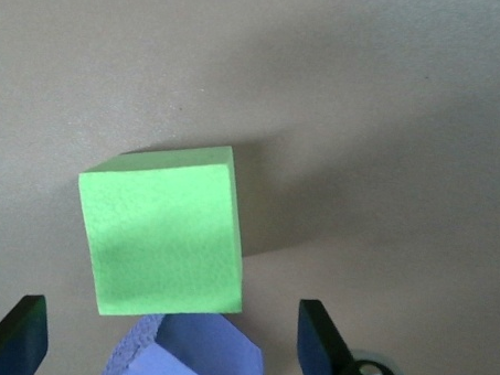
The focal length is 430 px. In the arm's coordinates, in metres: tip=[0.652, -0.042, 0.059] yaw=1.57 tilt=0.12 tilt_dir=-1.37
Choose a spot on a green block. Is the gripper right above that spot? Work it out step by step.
Green block: at (160, 210)
Spot straight below the gripper: (176, 311)
Offset right in the image ≈ -0.005 m
Offset up in the image ≈ 0.042 m
Image right, in the arm's axes = (cos(yaw), sin(yaw)) = (cos(1.57), sin(1.57)) = (0.001, 1.000)
Image up, in the arm's axes = (-sin(yaw), cos(yaw)) = (-1.000, 0.001)
Move = offset right × image right + offset up × image up = -0.005 × (0.001, 1.000) + 0.042 × (-1.000, 0.001) = (-0.042, -0.005) m
Goal = tip + move = (0.652, -0.042) + (-0.042, -0.005) = (0.610, -0.047) m
Length of the move = √((-0.042)² + (-0.005)²) = 0.042 m
Lined up (within 0.02 m)? 0.042 ≥ 0.02, so no
